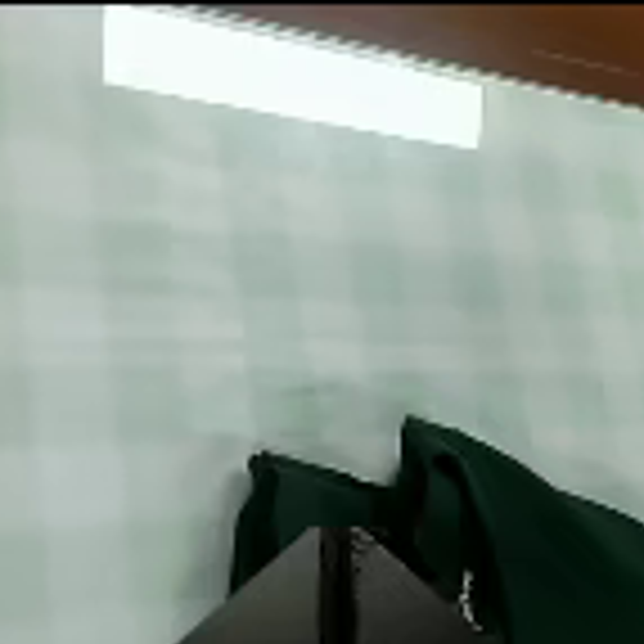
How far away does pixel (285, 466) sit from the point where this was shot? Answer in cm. I'd estimate 55.4 cm.
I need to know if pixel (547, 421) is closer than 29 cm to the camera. No.
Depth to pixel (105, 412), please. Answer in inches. About 20.5 in from the camera.
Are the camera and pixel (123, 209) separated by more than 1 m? No.
